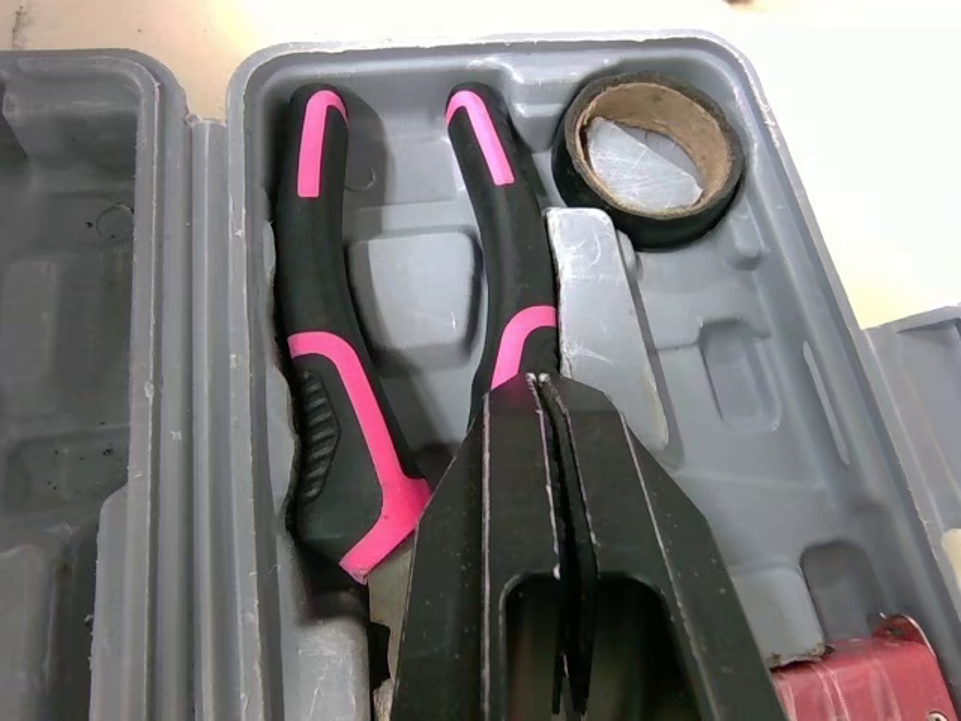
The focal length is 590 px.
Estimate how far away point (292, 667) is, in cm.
7.7
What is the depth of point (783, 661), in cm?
8.9
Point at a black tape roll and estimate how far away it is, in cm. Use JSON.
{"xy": [649, 101], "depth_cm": 12.5}
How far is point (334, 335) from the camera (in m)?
0.096
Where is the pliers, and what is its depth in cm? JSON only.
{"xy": [362, 491], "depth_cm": 8.7}
